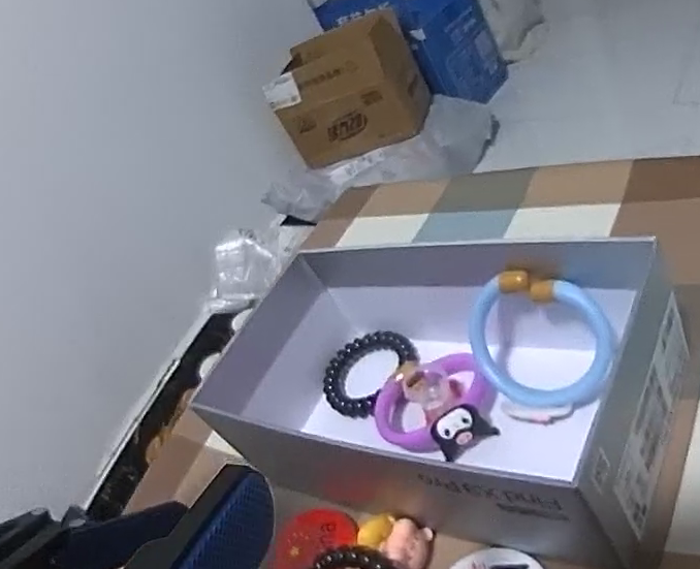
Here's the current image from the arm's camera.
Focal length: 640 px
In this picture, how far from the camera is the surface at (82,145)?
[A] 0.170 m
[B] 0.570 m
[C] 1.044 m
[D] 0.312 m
[C] 1.044 m
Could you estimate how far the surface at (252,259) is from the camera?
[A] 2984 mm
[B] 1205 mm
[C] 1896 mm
[B] 1205 mm
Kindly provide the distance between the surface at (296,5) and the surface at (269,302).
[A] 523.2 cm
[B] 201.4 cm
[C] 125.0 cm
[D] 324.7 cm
[C] 125.0 cm
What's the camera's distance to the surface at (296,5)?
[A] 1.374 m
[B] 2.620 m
[A] 1.374 m
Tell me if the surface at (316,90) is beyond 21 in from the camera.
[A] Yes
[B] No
[A] Yes
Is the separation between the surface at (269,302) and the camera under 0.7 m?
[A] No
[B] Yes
[B] Yes
